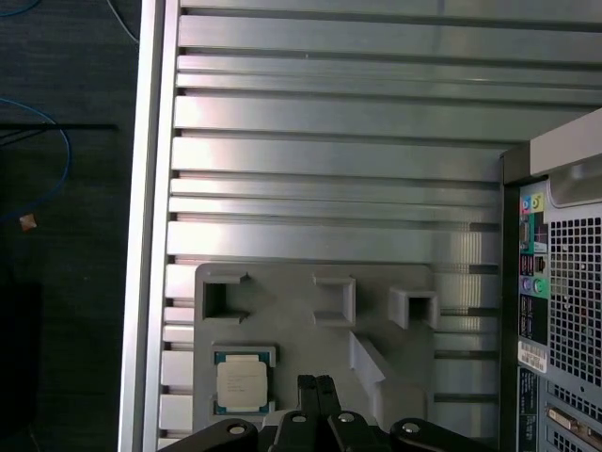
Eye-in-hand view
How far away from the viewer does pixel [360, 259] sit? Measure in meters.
It's roughly 0.345 meters from the lens.
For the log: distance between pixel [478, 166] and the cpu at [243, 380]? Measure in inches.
roughly 11.4 inches
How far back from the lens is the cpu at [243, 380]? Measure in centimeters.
Estimated at 31.8 centimeters.
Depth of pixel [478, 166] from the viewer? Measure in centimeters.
Around 35.0 centimeters.
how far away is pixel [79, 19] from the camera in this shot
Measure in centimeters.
Somewhere near 123.9 centimeters.
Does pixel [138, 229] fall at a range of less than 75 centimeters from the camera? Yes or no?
yes
